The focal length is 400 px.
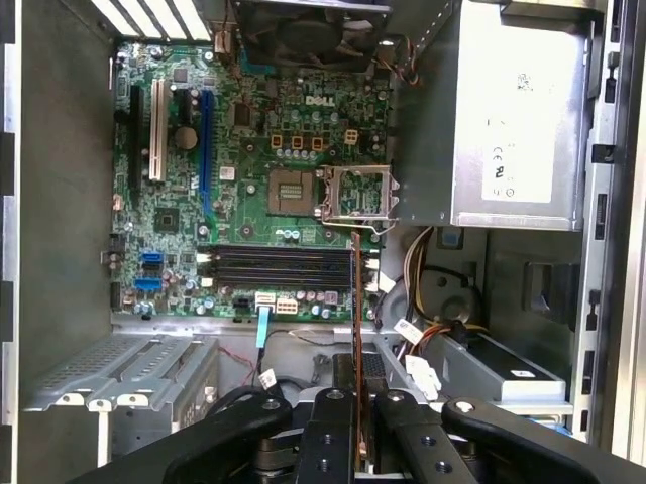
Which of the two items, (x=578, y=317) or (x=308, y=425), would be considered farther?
(x=578, y=317)

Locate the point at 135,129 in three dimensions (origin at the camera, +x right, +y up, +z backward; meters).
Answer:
(-0.165, 0.102, -0.347)

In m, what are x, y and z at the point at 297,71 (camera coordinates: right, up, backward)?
(-0.024, 0.159, -0.360)

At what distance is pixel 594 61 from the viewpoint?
0.228 metres

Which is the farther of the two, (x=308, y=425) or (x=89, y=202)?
(x=89, y=202)

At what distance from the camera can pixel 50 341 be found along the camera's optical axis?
0.886 feet

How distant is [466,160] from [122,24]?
0.978 feet

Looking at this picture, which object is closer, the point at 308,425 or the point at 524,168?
the point at 308,425

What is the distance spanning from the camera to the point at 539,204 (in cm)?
23.6

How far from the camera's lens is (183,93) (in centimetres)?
34.7

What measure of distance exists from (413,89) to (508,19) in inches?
3.83

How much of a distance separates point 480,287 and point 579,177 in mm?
179

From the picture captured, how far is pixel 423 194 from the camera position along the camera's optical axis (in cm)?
28.4

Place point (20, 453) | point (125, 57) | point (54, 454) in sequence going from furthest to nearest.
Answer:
point (125, 57) > point (54, 454) > point (20, 453)

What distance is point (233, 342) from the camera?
38.6cm

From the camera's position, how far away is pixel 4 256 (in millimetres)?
205

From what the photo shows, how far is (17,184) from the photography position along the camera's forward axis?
20.5 centimetres

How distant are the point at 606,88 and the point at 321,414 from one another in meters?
0.241

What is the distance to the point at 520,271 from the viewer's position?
1.088 feet

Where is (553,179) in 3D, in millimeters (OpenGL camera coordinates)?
(137, 40, -236)

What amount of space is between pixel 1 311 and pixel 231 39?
260mm

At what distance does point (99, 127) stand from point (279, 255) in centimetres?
18.5

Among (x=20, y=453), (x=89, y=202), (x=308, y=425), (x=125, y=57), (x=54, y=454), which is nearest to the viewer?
(x=308, y=425)
